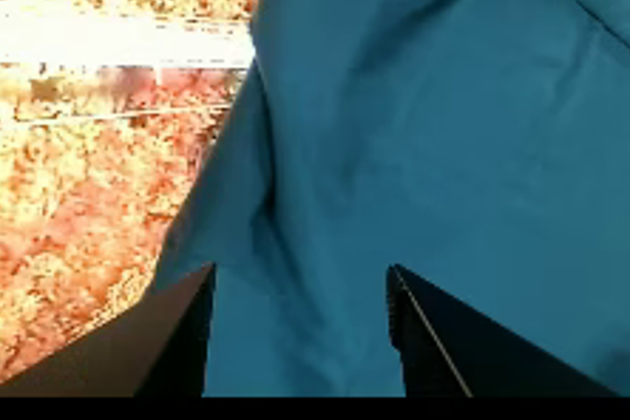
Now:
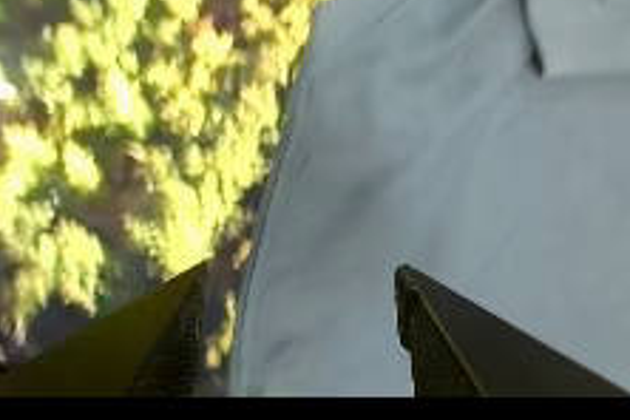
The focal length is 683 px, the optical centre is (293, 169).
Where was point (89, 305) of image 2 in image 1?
out of view
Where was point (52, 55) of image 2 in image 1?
out of view
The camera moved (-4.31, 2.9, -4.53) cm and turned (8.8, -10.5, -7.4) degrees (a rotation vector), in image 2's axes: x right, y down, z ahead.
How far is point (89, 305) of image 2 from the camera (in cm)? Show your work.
In image 1: out of view, so can't triangulate
Depth by eye ≈ 29.8 cm
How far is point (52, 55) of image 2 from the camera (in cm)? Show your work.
In image 1: out of view, so can't triangulate
Depth by eye ≈ 27.0 cm
